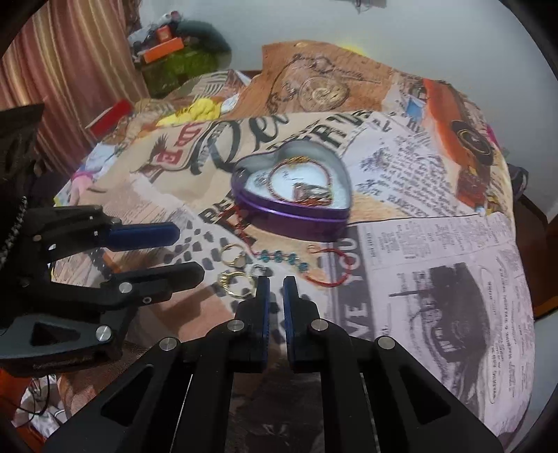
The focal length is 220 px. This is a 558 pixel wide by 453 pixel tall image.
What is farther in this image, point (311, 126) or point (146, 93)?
point (146, 93)

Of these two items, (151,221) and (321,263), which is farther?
(151,221)

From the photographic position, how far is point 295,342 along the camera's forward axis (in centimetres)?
7.4

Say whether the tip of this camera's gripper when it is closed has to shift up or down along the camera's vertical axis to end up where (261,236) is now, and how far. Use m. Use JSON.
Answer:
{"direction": "up", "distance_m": 0.032}

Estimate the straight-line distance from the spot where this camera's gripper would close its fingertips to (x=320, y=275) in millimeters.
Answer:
40

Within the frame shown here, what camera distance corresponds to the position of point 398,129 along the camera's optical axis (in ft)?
0.953

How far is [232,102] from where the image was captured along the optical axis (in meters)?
0.598

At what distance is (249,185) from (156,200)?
111 mm

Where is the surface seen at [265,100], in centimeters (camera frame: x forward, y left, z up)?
(49.9, 1.7, 34.5)

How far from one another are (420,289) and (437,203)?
110 millimetres

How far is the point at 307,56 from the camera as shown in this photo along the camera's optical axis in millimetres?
444

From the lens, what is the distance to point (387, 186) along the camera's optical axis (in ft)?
0.658

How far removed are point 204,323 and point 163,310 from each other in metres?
0.032

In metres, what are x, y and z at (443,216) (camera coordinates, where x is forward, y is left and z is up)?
(0.173, -0.180, 0.014)

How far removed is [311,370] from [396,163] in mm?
235

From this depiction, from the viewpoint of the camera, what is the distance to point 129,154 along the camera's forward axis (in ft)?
1.012

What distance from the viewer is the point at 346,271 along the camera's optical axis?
15.1cm

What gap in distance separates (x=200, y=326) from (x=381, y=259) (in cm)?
14.1

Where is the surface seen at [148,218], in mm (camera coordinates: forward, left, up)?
(192, 125, 12)

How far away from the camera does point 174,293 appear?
0.445 feet

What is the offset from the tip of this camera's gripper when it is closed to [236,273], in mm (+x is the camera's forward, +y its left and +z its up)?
(20, 26, 6)

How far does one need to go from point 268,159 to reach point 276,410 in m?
0.193

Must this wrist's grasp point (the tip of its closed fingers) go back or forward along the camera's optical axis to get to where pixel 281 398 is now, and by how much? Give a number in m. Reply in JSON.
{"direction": "back", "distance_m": 0.040}

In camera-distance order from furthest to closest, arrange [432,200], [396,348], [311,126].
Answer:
1. [311,126]
2. [432,200]
3. [396,348]

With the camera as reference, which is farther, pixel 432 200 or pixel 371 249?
pixel 432 200

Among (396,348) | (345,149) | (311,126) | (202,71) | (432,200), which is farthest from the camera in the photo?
(202,71)

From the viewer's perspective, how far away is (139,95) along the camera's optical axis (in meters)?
1.259
